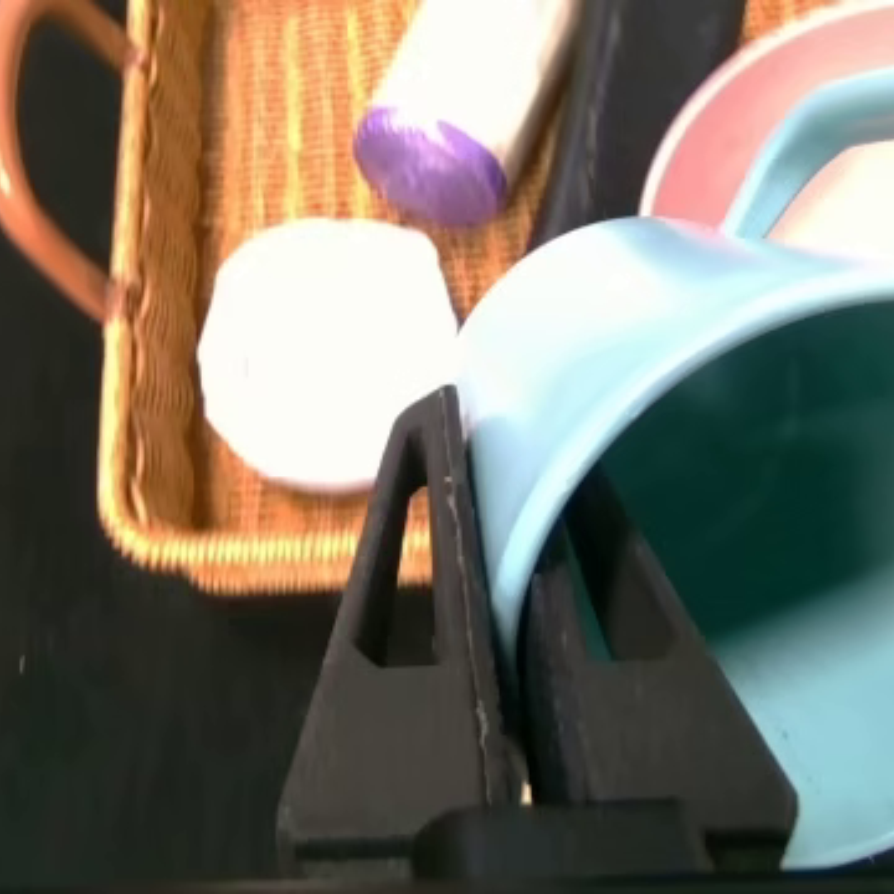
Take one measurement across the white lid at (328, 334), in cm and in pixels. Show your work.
Actual span: about 10.7 cm
Opposite edges: (304, 490), (346, 220)
Apparent span = sqrt((346 - 304)^2 + (490 - 220)^2) = 273 px
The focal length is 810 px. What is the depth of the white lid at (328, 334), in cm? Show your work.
Depth = focal length * actual span / apparent span = 810 * 10.7 / 273 = 31.7 cm
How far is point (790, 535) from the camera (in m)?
0.145
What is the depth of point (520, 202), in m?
0.342
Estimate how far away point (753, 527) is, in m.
0.152
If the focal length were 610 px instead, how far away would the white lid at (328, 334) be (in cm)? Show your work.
Depth = focal length * actual span / apparent span = 610 * 10.7 / 273 = 23.9 cm
